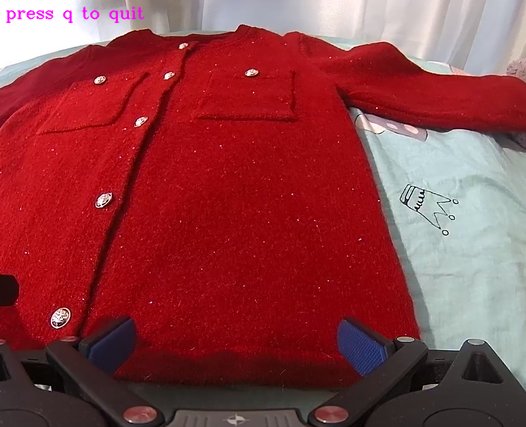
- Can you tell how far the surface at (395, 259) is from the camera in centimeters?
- About 22.1 cm
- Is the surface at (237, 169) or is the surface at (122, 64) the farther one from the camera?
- The surface at (122, 64)
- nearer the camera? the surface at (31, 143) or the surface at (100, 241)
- The surface at (100, 241)
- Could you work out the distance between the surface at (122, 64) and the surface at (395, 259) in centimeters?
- About 47.4 cm
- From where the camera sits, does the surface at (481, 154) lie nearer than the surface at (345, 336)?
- No
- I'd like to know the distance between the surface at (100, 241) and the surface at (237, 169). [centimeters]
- About 13.1 cm
